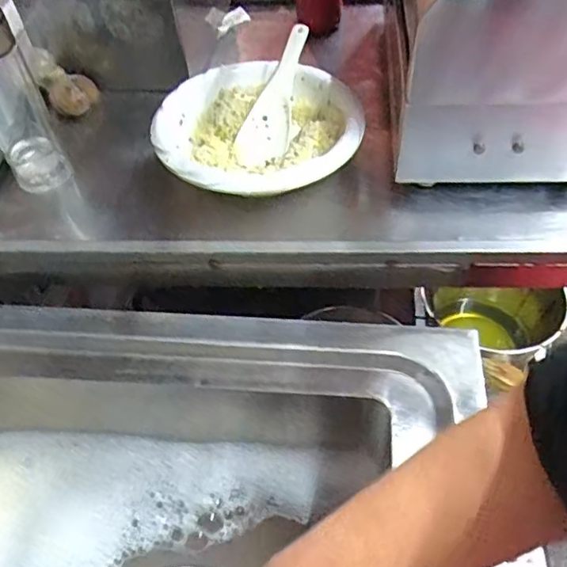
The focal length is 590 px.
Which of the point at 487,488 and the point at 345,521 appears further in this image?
the point at 345,521

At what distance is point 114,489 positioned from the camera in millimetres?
687

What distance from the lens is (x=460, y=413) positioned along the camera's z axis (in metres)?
0.560

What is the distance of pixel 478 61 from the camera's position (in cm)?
57.2

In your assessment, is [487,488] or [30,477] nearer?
[487,488]

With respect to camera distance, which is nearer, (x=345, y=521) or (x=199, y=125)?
(x=345, y=521)

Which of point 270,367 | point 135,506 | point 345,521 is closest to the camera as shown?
point 345,521

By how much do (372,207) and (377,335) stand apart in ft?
0.511

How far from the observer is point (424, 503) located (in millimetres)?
337

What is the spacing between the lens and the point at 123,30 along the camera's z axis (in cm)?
77.7

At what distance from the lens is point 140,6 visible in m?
0.745

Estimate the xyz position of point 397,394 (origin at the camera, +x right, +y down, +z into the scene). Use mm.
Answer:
(111, 109, 582)

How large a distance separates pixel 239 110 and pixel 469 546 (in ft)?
1.870

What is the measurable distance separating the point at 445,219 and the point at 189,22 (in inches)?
19.32

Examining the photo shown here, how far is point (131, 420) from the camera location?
0.686 m

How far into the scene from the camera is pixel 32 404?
0.668 m

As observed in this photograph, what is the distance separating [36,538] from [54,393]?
16.7 cm

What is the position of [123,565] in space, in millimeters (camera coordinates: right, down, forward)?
(-172, 305, 642)

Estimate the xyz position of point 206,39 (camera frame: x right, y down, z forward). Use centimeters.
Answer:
(-11.7, -37.0, 90.2)

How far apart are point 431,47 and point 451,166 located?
0.138 m

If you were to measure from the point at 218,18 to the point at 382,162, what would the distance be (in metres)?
0.444

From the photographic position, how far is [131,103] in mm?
810

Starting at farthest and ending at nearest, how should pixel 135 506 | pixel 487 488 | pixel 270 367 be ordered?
pixel 135 506, pixel 270 367, pixel 487 488
